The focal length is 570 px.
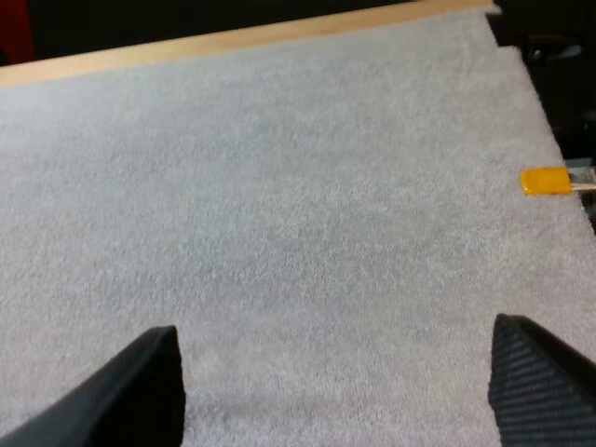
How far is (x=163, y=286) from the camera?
17.52 inches

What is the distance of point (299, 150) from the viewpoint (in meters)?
0.534

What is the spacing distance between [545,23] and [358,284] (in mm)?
419

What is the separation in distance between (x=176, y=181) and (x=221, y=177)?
4.4 cm

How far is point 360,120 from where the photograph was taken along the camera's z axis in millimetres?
550

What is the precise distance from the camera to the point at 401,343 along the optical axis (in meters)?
0.373

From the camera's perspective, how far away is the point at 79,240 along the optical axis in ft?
1.640

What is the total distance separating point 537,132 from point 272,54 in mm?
315

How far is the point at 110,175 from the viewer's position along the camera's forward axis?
55.7cm

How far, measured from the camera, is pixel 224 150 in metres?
0.554

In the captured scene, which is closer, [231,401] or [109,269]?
[231,401]

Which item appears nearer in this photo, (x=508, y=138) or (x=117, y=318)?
(x=117, y=318)

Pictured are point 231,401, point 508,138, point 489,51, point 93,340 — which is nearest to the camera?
point 231,401

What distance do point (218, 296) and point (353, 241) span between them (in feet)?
0.369

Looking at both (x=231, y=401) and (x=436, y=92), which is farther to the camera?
(x=436, y=92)

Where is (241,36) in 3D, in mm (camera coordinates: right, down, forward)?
(-78, -242, 704)

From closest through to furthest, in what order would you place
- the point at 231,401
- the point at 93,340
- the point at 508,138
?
the point at 231,401
the point at 93,340
the point at 508,138

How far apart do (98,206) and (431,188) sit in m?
0.302

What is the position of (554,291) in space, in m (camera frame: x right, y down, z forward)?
(0.166, 0.039, 0.380)

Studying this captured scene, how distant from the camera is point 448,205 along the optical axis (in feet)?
1.484

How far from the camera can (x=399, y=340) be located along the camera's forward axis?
375 mm

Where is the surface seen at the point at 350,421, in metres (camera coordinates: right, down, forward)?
(0.028, 0.114, 0.343)

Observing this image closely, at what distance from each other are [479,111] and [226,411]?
0.352 m
